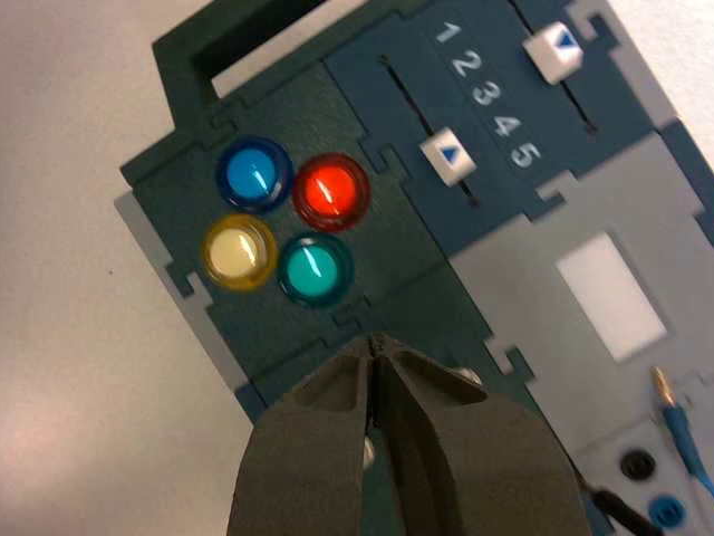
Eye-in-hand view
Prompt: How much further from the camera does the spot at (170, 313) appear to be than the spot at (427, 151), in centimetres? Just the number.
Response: 10.1

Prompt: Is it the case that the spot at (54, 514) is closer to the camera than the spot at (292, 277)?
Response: No

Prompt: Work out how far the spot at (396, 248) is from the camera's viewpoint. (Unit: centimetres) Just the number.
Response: 20.1

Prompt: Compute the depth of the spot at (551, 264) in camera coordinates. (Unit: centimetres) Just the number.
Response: 20.0

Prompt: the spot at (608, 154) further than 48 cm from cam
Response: No

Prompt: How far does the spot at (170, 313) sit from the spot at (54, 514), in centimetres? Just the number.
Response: 15.9

